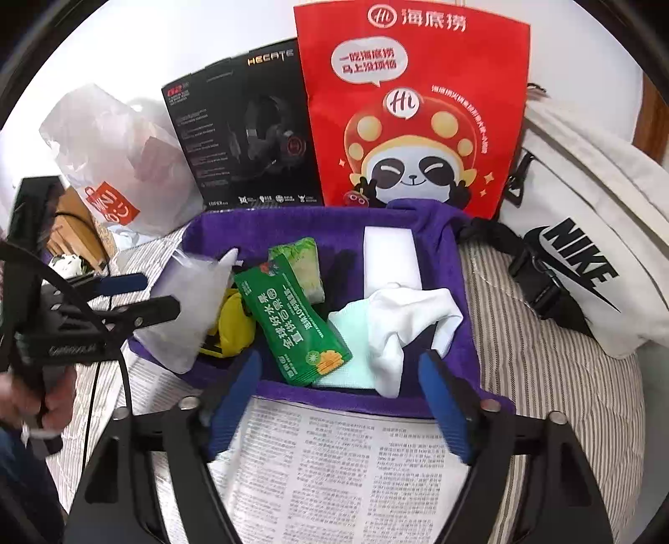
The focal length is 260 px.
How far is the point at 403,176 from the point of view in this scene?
0.268 m

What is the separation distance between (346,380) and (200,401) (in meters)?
0.139

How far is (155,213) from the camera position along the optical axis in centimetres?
32.8

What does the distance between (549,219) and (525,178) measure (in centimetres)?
5.3

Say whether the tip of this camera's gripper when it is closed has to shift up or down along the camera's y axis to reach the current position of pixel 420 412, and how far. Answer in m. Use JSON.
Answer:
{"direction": "down", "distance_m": 0.055}

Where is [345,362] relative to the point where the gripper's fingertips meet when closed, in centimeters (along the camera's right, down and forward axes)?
(0.4, 2.7, 7.2)

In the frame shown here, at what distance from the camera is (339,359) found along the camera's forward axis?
20.1 cm

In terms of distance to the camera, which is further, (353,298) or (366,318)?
(353,298)

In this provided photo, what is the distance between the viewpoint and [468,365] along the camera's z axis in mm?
168

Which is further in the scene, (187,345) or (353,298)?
(353,298)

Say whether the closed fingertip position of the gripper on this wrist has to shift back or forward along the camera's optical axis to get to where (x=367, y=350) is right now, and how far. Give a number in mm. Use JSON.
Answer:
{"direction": "forward", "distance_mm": 58}

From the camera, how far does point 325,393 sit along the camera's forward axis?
17.0cm

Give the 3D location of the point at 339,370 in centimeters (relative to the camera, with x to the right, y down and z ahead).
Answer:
(0.0, 7.0, 20.0)

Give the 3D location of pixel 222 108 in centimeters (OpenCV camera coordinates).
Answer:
(-14.6, -22.0, 24.2)

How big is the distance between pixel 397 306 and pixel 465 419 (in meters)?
0.120

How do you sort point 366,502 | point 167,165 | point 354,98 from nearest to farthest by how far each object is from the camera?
point 366,502
point 354,98
point 167,165

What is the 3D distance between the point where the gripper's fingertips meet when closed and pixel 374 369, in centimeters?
6.0

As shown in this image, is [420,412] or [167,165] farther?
[167,165]

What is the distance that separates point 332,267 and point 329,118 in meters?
0.167

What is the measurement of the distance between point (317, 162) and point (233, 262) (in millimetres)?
158

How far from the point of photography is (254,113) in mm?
247

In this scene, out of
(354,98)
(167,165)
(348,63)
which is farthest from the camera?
(167,165)

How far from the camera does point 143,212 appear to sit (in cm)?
31.0

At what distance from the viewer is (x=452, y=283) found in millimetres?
222

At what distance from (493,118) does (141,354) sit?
0.439 metres

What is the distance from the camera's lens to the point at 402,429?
173 millimetres

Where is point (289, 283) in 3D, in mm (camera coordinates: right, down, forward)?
(-45, 0, 230)
